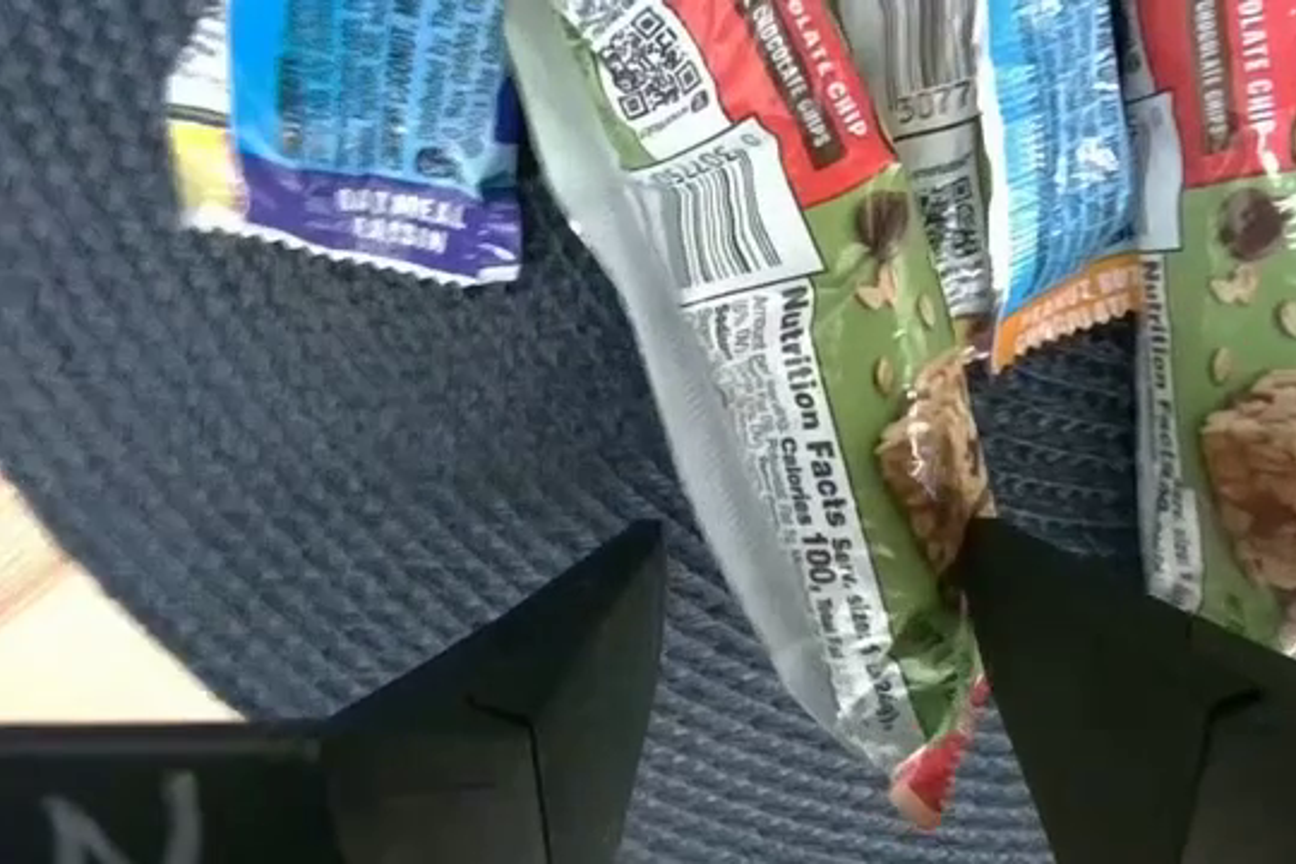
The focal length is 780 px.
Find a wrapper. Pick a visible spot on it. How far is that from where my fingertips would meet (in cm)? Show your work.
Where the fingertips would meet: pixel (833, 557), depth ≈ 10.9 cm
Wrapper: pixel (344, 123), depth ≈ 8.6 cm
Forward = object depth - fingertip depth = 8.6 - 10.9 = -2.3 cm
Right of the fingertips ≈ -5.7 cm
Down from the fingertips ≈ -5.2 cm
Straight-line distance = sqrt(forward^2 + right^2 + down^2) = sqrt((-2.3)^2 + (-5.7)^2 + (-5.2)^2) = 8.1 cm
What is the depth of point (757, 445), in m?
0.096
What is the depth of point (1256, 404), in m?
0.096
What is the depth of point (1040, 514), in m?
0.120
